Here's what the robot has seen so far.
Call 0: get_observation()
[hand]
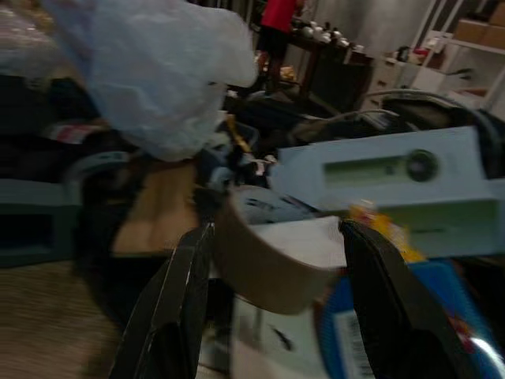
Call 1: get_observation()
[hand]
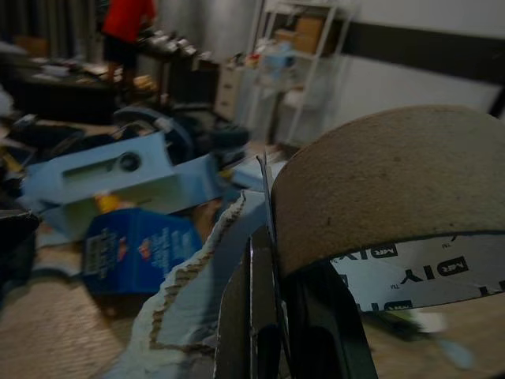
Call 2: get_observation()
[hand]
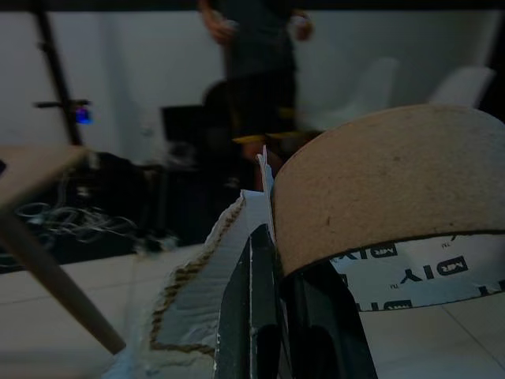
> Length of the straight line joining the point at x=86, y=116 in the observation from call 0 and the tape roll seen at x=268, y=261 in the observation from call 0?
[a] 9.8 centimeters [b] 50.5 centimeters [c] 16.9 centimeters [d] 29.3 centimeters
c
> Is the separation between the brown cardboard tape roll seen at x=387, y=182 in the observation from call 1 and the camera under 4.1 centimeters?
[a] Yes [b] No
b
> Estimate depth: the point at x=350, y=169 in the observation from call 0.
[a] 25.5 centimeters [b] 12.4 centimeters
a
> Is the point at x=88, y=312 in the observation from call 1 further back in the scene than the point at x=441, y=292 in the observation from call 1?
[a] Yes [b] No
a
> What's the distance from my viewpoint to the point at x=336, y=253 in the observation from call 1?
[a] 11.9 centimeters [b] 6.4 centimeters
b
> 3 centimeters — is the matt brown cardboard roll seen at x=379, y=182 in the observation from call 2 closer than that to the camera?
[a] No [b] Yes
a
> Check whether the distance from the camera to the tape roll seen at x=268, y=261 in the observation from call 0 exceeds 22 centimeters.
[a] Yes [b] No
b
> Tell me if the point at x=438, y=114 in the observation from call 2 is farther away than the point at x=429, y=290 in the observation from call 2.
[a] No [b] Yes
a
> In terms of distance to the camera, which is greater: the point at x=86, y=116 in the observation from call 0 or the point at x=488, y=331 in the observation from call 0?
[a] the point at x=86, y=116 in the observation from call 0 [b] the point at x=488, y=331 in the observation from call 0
a
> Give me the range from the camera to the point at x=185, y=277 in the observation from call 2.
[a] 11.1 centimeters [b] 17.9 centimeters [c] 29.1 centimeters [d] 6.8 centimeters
a
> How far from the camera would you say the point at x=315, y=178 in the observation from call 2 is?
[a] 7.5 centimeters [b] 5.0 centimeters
a
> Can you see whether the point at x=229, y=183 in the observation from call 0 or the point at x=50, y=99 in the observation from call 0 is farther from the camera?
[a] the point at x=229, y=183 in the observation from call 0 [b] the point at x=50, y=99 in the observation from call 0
a
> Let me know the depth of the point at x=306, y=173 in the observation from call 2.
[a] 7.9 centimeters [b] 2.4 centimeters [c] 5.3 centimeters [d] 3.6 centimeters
a
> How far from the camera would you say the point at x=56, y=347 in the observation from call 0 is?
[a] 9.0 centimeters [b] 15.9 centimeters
b
